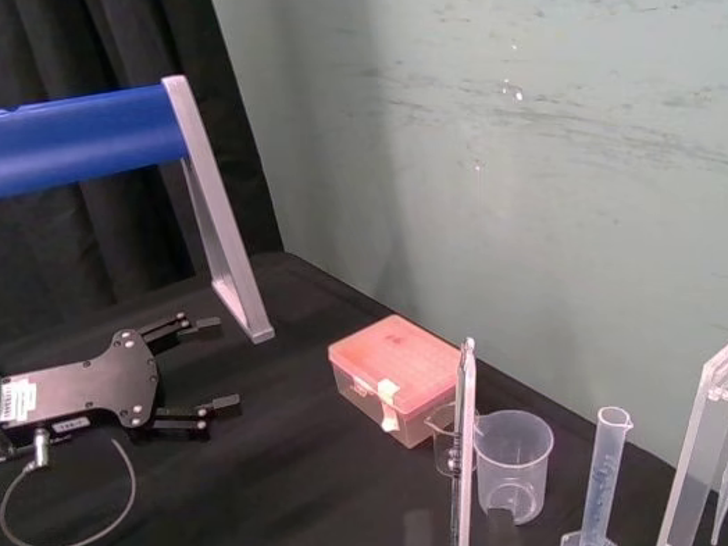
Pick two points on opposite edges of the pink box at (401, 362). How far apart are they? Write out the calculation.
Real size ≈ 9.4 cm
Edges: (364, 411), (426, 331)
Size in the image = √((426 − 364)² + (411 − 331)²) = 101 px
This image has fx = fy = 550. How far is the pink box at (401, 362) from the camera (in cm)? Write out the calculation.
Depth = focal length × real size ÷ size in the image = 550 × 9.4 ÷ 101 = 51.2 cm
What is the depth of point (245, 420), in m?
0.52
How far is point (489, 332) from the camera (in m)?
0.98
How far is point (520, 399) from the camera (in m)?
0.52
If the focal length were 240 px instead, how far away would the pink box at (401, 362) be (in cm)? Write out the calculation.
Depth = focal length × real size ÷ size in the image = 240 × 9.4 ÷ 101 = 22.3 cm
